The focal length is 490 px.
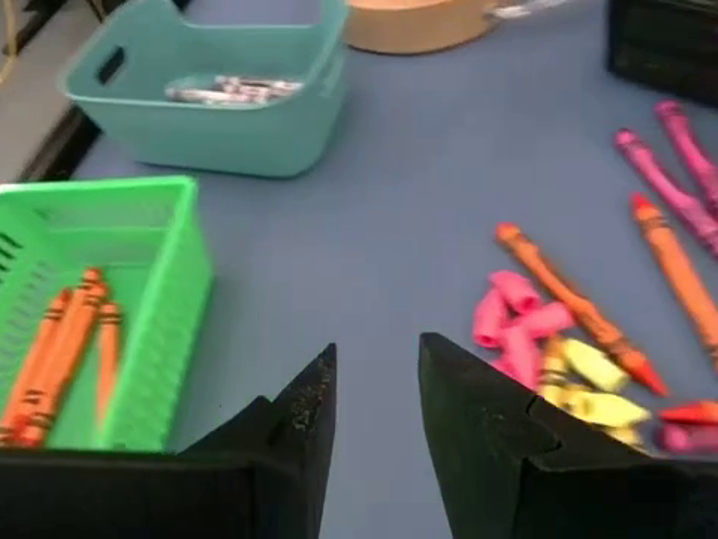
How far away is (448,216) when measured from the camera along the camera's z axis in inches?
9.68

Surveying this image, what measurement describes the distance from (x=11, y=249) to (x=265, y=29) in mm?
194

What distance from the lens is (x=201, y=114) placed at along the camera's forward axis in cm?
23.2

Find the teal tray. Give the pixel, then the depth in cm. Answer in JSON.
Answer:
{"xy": [220, 81], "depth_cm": 32.3}

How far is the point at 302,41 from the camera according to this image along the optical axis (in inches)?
11.66

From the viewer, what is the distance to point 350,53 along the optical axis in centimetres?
33.2

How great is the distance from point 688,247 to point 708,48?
9.6 cm

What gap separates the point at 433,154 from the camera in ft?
0.88

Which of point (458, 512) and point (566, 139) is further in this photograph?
point (566, 139)

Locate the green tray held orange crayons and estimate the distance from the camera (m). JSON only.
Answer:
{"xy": [65, 352], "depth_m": 0.220}

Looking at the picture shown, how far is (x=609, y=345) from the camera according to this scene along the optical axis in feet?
0.64

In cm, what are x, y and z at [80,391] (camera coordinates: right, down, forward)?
(-13.1, 5.7, 21.6)

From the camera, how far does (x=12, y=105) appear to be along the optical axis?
1848mm

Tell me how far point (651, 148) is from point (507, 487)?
24.2cm

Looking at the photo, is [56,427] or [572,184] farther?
[572,184]

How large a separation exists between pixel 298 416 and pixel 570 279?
0.597ft

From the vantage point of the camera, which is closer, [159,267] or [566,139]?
[159,267]

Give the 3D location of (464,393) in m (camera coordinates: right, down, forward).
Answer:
(0.016, 0.019, 0.076)

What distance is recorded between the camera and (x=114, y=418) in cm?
15.0
